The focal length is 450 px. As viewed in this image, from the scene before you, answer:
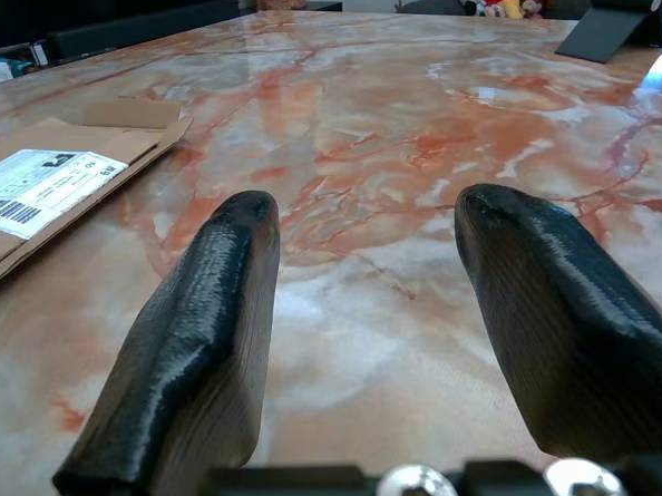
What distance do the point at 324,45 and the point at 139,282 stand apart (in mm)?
514

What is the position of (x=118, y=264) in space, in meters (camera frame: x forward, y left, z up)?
(0.241, 0.115, -0.009)

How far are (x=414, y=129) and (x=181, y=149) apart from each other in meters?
0.188

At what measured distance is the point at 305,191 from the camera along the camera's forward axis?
29.1 cm

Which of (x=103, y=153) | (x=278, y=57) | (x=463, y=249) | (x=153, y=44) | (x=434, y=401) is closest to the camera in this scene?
(x=463, y=249)

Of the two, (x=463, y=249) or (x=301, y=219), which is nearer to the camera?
(x=463, y=249)

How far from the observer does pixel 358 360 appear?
180 mm

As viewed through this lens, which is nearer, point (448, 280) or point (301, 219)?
point (448, 280)

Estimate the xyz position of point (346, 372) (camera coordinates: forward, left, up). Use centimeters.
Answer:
(17.5, -0.5, -4.8)

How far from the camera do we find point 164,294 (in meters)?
0.062

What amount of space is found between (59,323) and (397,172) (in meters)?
0.214

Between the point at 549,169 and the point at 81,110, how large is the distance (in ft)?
1.466

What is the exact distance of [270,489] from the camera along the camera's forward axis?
5.2 cm

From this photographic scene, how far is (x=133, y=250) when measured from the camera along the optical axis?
25.1 centimetres

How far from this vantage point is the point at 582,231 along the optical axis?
0.070 m

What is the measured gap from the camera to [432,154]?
0.323m

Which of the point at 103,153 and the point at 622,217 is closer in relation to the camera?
the point at 622,217

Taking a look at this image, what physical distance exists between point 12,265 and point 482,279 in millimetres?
246

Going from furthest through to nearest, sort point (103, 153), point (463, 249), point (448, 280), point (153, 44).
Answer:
point (153, 44) > point (103, 153) > point (448, 280) > point (463, 249)

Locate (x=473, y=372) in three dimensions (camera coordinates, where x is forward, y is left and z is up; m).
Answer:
(0.172, -0.053, -0.047)

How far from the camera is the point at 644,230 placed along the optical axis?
23.8 centimetres

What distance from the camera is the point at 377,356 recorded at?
0.594 feet

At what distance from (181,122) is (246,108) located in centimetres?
7.5
